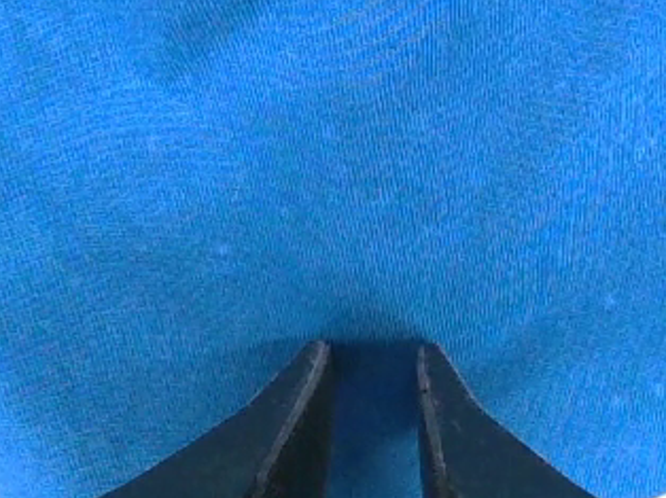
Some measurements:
Question: What's the z-distance of pixel (x=465, y=401) from the camera? Reply in plain English.
Answer: The distance from the camera to pixel (x=465, y=401) is 11.0 centimetres.

Question: What's the z-distance of pixel (x=365, y=263) from the camera? Reply in plain English.
Answer: The distance from the camera to pixel (x=365, y=263) is 13.6 centimetres.

Question: What's the z-distance of pixel (x=128, y=420) from the camera? Reply in plain English.
Answer: The distance from the camera to pixel (x=128, y=420) is 13.6 centimetres.

Question: What's the z-distance of pixel (x=550, y=234) from the camera? Reply in plain English.
Answer: The distance from the camera to pixel (x=550, y=234) is 13.8 centimetres.

Question: What's the z-distance of pixel (x=174, y=187) from the camera? Reply in plain English.
Answer: The distance from the camera to pixel (x=174, y=187) is 12.7 centimetres.

